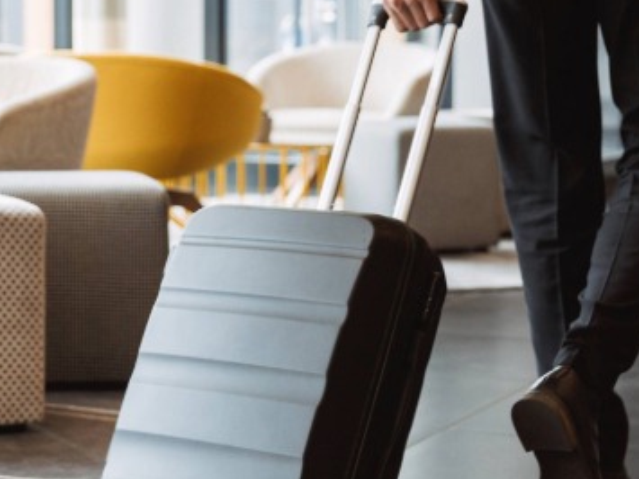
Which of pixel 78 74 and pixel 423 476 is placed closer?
pixel 423 476

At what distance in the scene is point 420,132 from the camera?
2.14 meters

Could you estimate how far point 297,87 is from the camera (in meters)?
7.10

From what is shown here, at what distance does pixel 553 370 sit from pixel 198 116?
3.20 metres

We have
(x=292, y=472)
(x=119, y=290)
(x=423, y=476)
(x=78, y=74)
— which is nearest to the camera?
(x=292, y=472)

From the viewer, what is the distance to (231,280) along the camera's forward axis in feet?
6.70

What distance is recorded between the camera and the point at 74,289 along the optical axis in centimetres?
344

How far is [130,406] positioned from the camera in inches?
81.7

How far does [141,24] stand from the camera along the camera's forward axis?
8.54 m

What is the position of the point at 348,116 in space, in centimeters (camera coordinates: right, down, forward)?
(3, -14, 214)

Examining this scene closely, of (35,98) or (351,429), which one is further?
(35,98)

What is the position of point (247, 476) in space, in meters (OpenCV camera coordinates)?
(-0.08, 0.25, 1.95)

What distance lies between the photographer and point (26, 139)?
387cm

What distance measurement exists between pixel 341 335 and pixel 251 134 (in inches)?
141

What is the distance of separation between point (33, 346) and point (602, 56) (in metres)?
5.07

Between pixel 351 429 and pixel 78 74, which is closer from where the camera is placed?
pixel 351 429

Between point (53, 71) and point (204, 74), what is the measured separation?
37.5 inches

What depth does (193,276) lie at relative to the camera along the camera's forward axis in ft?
6.82

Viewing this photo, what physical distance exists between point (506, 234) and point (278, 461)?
4431 millimetres

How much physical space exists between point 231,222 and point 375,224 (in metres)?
0.19

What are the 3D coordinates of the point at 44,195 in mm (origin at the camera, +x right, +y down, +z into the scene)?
(-518, -83, 3392)

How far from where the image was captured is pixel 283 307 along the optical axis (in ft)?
6.53

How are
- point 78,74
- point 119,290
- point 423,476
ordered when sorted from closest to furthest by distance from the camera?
point 423,476 → point 119,290 → point 78,74
